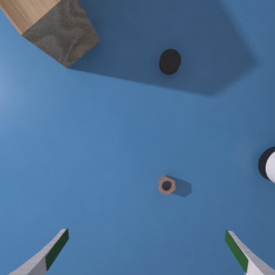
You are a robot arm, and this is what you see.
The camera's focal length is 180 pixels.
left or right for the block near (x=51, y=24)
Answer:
left
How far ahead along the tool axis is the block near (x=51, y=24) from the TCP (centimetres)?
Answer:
5.4 centimetres
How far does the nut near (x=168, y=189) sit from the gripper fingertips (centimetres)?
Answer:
10.9 centimetres
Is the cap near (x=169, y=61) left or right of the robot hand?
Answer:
right
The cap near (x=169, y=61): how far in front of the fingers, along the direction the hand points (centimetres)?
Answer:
10.5 centimetres
